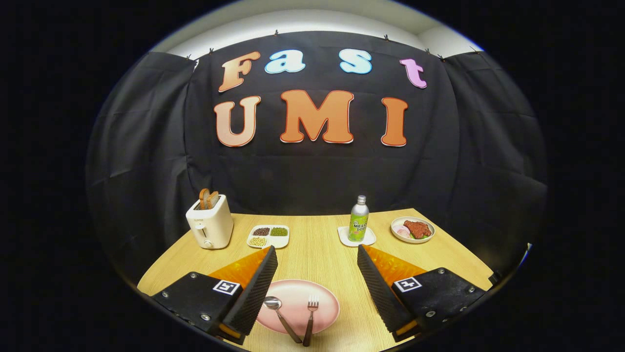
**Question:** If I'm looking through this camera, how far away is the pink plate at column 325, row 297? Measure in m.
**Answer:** about 0.275 m

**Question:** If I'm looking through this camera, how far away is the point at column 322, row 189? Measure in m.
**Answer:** about 0.783 m

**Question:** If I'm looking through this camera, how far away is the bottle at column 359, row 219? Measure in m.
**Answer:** about 0.482 m

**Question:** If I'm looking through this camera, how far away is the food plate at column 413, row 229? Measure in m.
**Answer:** about 0.523 m

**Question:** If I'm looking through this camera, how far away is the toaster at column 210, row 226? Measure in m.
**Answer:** about 0.403 m

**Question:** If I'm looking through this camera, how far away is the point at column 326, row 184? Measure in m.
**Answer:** about 0.777 m

